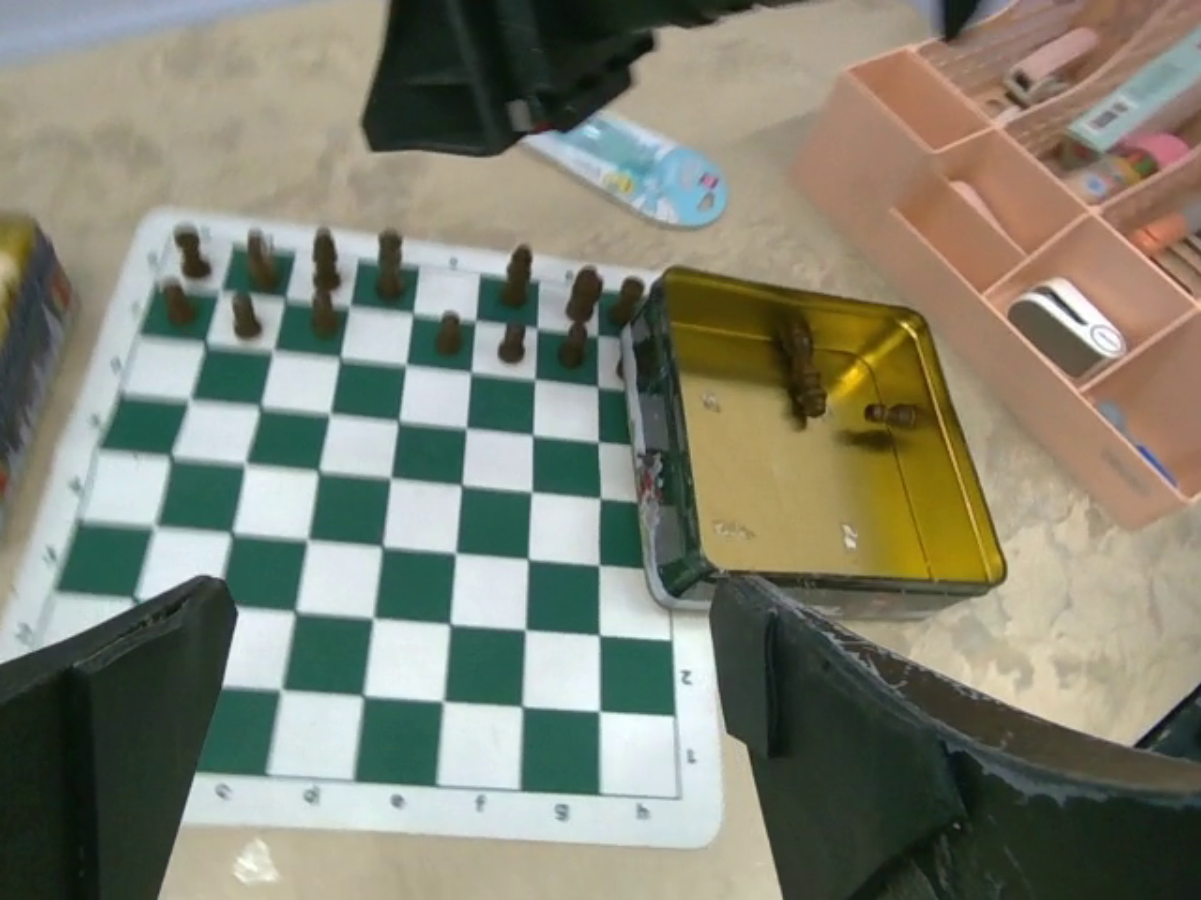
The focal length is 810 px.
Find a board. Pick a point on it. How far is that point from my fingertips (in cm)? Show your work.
Where the fingertips would meet: pixel (481, 594), depth ~ 14.8 cm
Board: pixel (470, 694), depth ~ 37.7 cm
Ahead = object depth - fingertip depth = 37.7 - 14.8 = 22.9 cm
Right of the fingertips ~ -1.8 cm
Down from the fingertips ~ 8.6 cm
Straight-line distance = sqrt(ahead**2 + right**2 + down**2) = sqrt(22.9**2 + (-1.8)**2 + 8.6**2) = 24.5 cm
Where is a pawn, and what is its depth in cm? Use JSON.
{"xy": [569, 355], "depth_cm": 47.0}
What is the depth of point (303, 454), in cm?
42.2
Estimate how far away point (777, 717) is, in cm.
11.9
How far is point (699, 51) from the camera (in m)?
0.64
